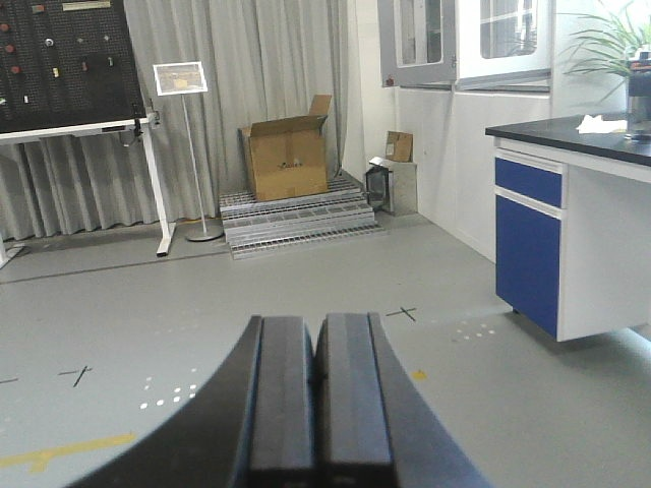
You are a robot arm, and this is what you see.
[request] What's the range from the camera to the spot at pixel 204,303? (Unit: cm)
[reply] around 241.4 cm
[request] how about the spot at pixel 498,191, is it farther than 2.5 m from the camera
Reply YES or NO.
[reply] NO
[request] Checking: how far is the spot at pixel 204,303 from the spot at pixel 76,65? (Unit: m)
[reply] around 1.550 m
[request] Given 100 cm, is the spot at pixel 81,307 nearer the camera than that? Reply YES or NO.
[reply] NO
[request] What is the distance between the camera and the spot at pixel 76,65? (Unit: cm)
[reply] around 281.8 cm
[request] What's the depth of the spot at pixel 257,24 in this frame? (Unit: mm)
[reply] around 3594 mm
